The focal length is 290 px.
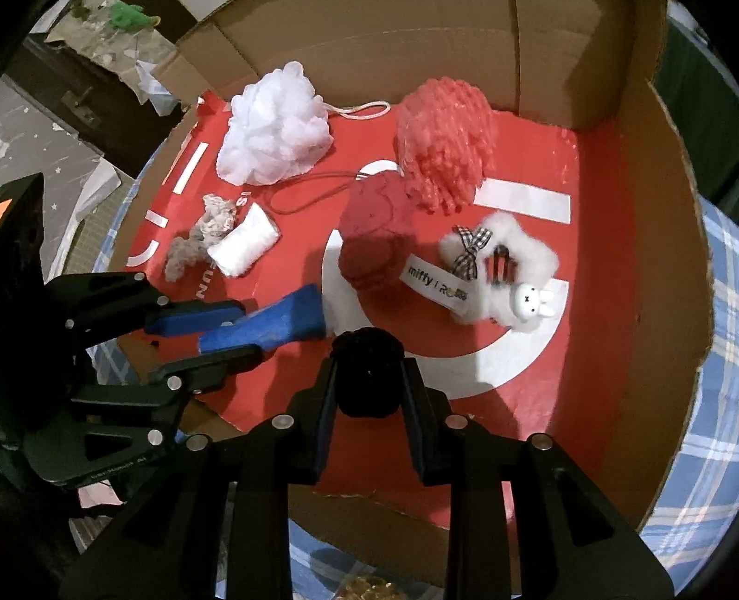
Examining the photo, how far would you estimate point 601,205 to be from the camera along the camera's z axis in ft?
0.37

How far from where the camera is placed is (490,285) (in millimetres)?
121

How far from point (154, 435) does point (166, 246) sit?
199 millimetres

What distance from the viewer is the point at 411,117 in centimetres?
11.9

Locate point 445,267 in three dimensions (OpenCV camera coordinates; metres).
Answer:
(0.039, -0.017, 0.142)

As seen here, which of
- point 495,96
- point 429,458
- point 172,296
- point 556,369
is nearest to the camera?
point 429,458

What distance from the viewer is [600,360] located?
0.311ft

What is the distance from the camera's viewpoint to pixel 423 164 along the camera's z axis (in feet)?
0.42

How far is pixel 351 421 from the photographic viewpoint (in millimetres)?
137

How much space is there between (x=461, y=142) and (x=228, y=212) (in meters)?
0.17

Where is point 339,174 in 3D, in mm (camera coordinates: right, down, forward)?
(-21, -86, 184)

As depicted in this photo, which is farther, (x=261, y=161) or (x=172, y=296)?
(x=172, y=296)

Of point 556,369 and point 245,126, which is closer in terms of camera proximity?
point 556,369

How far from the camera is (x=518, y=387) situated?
117 millimetres

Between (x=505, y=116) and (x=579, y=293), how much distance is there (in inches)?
5.12

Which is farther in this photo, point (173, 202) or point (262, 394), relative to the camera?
point (173, 202)

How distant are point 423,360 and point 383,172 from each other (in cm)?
10.1

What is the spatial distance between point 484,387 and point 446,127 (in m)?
0.12

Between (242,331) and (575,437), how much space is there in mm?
172

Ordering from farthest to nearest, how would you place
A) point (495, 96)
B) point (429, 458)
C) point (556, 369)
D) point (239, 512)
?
point (495, 96) → point (556, 369) → point (429, 458) → point (239, 512)

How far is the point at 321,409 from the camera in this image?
0.08m

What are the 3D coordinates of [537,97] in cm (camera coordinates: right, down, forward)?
(10.9, -13.0, 12.6)

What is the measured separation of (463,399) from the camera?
12.4cm
